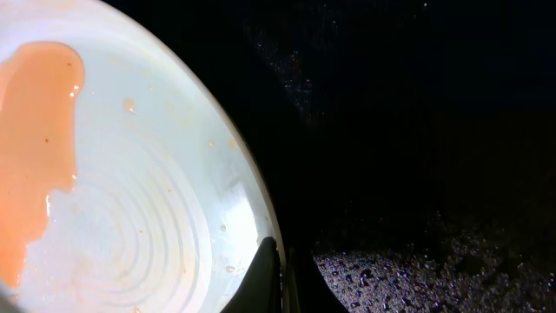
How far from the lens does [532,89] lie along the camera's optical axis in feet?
0.23

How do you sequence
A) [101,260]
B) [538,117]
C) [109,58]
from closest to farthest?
[538,117] < [109,58] < [101,260]

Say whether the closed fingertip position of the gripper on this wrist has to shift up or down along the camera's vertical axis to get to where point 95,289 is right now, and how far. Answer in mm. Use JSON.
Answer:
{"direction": "down", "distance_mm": 25}

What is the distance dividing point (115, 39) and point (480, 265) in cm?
13.8

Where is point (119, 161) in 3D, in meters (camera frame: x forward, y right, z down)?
(0.108, -0.060, 0.002)

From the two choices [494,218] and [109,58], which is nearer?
[494,218]

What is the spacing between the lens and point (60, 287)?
0.430 feet

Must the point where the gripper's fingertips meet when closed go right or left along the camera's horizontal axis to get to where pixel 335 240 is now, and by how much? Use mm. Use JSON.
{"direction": "right", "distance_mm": 20}

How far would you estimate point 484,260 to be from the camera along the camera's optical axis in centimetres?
8.2

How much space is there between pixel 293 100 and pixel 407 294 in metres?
0.07

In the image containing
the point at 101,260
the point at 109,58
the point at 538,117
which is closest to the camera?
the point at 538,117

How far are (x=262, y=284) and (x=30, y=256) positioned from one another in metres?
0.13

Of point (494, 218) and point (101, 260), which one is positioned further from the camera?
point (101, 260)

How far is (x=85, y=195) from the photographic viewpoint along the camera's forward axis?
115mm

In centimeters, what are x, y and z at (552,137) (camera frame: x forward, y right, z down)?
(7.1, 7.1, -0.4)

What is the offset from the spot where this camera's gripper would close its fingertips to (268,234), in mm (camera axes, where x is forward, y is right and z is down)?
(2, -2, -8)

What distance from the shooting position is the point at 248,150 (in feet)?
0.31

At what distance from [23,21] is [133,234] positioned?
91 mm

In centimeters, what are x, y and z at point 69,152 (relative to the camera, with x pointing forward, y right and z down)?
(11.4, -8.4, -0.1)

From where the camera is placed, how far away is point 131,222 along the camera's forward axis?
111 millimetres

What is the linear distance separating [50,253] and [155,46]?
10.9cm

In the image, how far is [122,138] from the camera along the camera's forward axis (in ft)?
0.35

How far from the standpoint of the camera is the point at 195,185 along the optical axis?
10.1 cm

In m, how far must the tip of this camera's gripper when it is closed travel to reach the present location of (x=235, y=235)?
0.02

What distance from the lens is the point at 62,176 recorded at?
11.7cm
